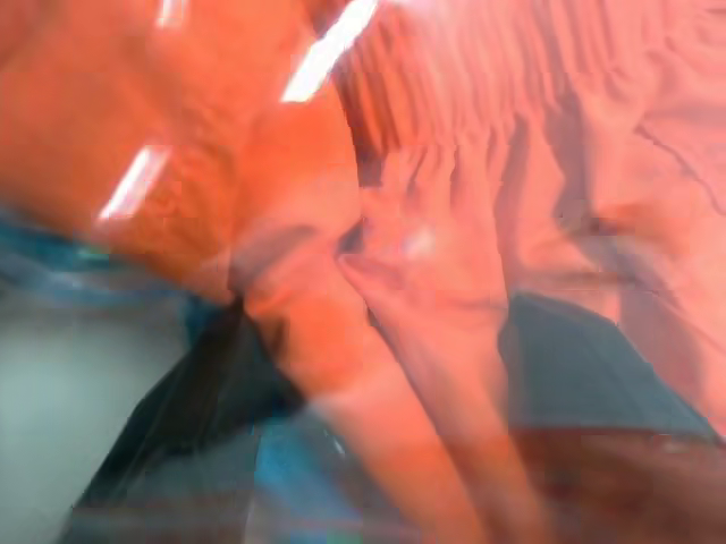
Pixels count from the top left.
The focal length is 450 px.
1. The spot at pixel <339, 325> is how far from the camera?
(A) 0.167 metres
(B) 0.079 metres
B
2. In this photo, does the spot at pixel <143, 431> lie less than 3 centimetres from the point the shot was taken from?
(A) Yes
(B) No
B
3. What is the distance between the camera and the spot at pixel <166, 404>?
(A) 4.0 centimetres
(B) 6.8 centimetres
B
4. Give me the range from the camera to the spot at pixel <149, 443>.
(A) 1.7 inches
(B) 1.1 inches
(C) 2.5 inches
C
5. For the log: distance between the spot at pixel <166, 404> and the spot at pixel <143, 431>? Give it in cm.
0.5 centimetres
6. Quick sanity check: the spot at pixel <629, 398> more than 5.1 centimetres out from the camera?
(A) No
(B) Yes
B
